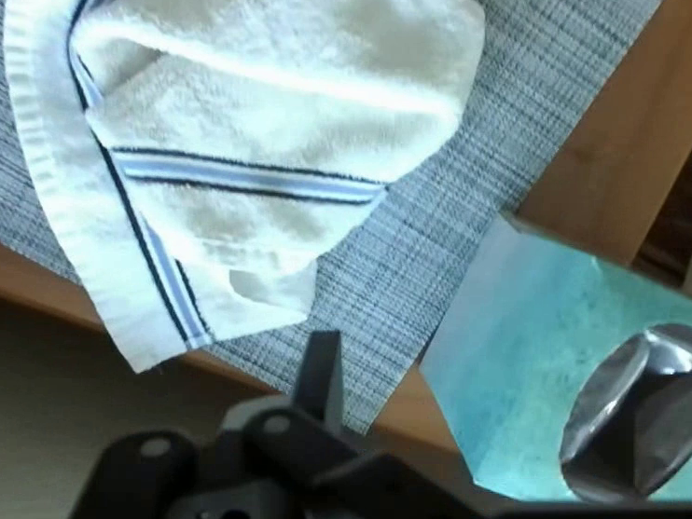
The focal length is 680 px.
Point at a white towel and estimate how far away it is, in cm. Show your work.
Pixel: (242, 61)
Edge pixels: (23, 148), (437, 148)
Size in pixels = 437 − 23 = 414 px
True size ≈ 20.5 cm
Depth = focal length × true size / size in pixels = 680 × 20.5 / 414 = 33.7 cm
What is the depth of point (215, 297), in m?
0.382
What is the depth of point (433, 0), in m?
0.343
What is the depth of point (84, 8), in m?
0.334
